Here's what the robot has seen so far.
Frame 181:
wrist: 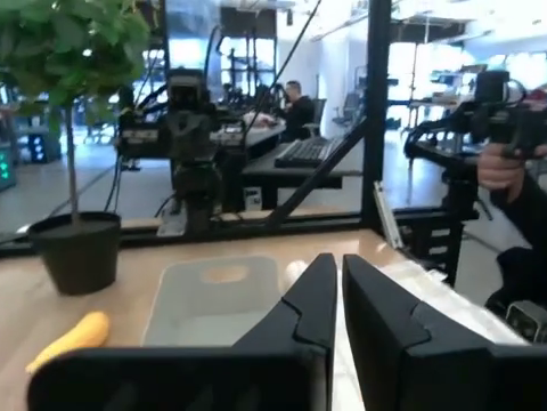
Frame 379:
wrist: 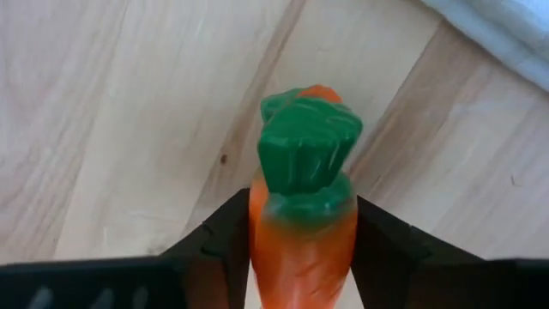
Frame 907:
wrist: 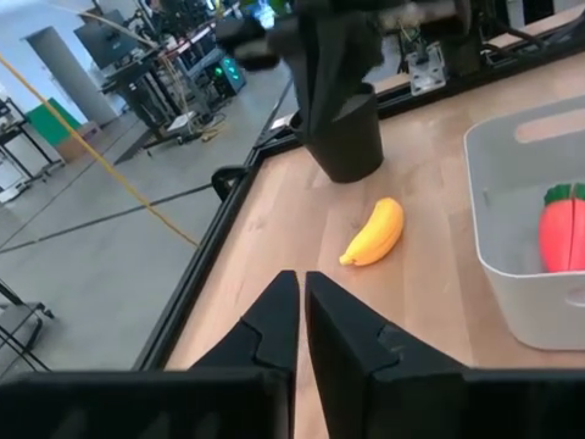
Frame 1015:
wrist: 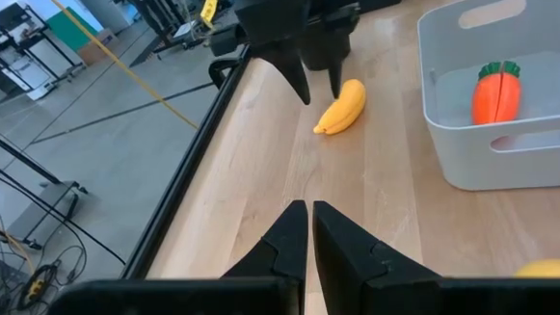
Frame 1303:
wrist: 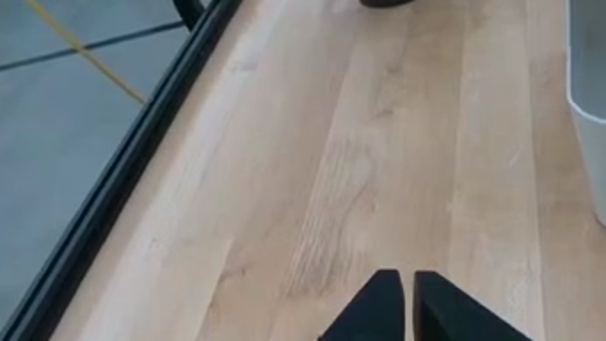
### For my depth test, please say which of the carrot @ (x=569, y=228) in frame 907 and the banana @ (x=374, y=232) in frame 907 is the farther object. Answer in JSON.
{"value": "banana"}

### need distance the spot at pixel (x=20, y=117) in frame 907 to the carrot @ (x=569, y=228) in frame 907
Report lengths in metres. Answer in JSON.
{"value_m": 6.6}

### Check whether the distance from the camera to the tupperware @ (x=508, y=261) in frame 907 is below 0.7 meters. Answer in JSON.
{"value": true}

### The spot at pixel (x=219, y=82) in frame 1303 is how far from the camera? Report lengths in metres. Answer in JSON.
{"value_m": 0.5}

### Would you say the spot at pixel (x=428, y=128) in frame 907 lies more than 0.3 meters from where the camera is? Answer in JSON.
{"value": true}

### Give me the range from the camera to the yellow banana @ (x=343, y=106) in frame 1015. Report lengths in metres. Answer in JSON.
{"value_m": 0.4}

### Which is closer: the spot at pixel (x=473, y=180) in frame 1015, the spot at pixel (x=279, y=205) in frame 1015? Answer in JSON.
{"value": "spot at pixel (x=473, y=180) in frame 1015"}

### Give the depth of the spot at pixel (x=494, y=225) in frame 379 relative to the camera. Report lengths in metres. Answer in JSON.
{"value_m": 0.1}

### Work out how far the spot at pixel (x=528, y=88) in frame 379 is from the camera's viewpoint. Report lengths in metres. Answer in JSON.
{"value_m": 0.1}

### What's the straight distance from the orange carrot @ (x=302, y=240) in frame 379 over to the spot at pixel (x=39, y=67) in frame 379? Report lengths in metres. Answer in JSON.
{"value_m": 0.1}

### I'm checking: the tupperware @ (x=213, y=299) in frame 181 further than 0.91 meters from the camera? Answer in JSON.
{"value": false}

